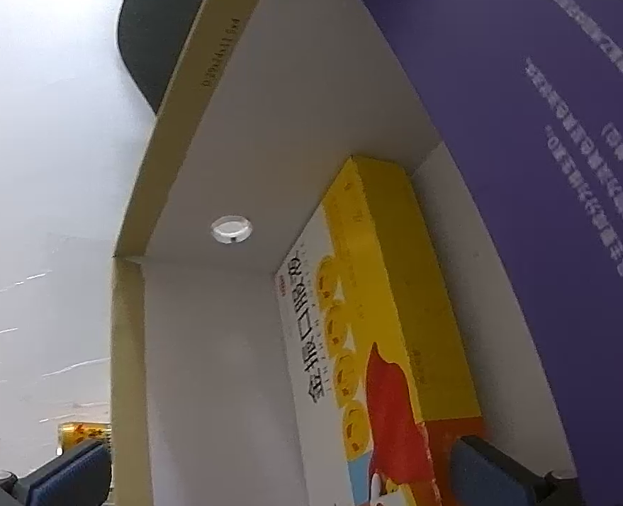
- 3D dist the spot at x=407, y=380 to the spot at x=383, y=182: 9 centimeters
- the spot at x=128, y=91 depth value: 115 centimeters
- estimated depth of the spot at x=383, y=182: 24 centimeters
